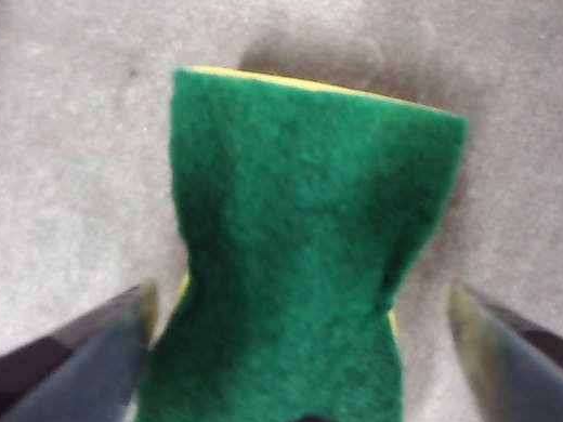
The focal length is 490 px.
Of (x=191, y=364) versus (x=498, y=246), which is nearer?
(x=191, y=364)

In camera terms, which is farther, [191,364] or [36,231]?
[36,231]

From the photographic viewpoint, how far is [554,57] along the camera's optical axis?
13.5 centimetres

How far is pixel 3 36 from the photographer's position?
151 mm

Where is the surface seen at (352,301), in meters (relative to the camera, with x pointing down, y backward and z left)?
(0.021, -0.114, -0.017)

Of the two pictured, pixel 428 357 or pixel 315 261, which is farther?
pixel 428 357

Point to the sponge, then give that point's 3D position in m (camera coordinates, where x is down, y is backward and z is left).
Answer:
(306, 265), at (0.013, -0.112, -0.006)

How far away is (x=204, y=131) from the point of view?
0.108 m

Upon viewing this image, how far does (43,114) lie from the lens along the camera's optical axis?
0.152 metres

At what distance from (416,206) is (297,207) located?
2.8cm

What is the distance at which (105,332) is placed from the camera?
4.07 inches

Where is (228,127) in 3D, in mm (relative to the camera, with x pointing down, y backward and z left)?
(-18, -107, 11)

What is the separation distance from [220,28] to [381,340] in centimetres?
9.8

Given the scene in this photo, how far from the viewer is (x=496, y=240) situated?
0.141 metres

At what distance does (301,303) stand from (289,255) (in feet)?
0.038

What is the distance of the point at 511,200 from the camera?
13.9cm

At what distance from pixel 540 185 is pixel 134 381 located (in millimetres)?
121

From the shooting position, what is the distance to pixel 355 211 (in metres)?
0.110
